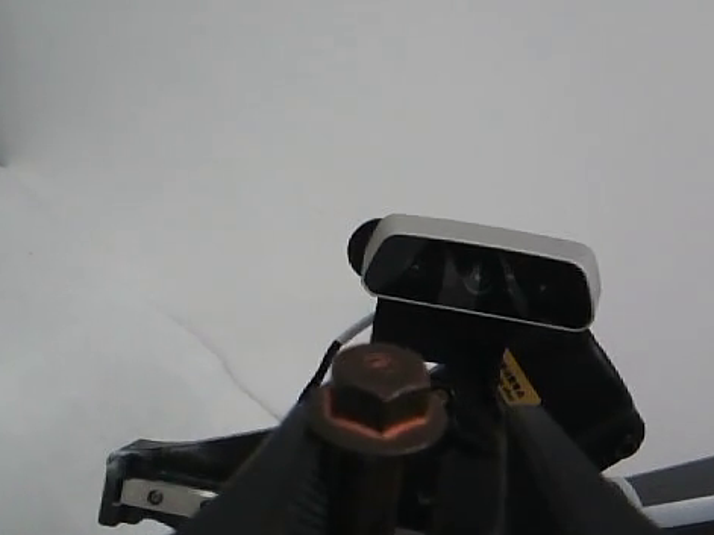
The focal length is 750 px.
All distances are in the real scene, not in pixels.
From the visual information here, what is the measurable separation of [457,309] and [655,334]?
439 millimetres

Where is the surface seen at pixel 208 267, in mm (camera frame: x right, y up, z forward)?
(-132, 0, 681)

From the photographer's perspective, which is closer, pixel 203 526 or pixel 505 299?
pixel 203 526

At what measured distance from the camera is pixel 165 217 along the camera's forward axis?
2.209 ft

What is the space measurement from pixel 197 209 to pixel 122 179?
0.232ft

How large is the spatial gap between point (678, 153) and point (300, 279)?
1.083ft

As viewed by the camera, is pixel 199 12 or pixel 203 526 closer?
pixel 203 526

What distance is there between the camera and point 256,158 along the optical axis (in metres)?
0.638

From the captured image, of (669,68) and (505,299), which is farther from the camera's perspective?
(669,68)

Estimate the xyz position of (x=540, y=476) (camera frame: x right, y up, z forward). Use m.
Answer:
(0.025, -0.029, 0.102)

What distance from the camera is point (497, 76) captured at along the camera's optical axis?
56.8 centimetres

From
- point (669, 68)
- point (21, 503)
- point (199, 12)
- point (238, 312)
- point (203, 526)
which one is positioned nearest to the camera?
point (203, 526)

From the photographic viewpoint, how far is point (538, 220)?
1.969 ft

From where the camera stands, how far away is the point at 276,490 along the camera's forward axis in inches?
3.61

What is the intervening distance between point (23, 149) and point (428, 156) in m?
0.356

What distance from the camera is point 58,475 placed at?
50.1cm

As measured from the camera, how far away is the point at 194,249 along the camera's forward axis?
2.224ft

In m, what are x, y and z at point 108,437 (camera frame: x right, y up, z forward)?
(-0.178, -0.122, 0.561)

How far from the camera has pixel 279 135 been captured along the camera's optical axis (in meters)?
0.626

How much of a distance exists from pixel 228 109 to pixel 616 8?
12.42 inches

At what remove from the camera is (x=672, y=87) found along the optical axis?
21.28 inches

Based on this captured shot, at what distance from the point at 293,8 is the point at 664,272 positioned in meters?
0.362

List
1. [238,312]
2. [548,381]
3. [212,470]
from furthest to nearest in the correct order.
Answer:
1. [238,312]
2. [548,381]
3. [212,470]
